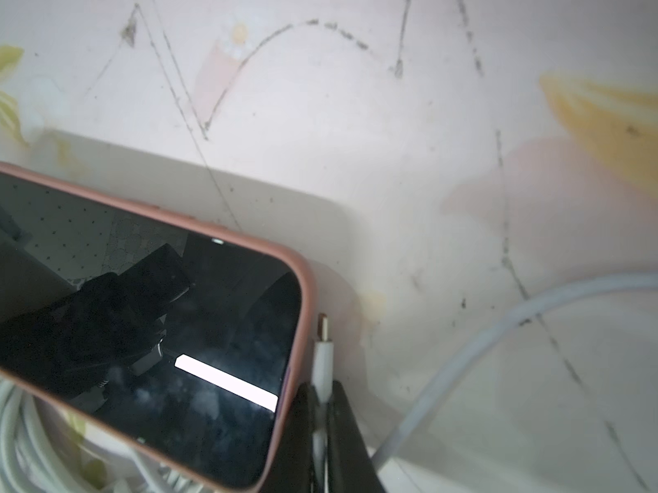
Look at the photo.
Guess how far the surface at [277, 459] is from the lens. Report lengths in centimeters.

6.4

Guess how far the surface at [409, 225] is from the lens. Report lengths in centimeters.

9.1

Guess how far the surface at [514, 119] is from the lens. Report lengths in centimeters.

8.2

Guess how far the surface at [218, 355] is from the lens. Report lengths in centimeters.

8.2

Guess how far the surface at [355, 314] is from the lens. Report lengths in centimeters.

9.8

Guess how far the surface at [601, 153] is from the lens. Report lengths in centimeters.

7.9

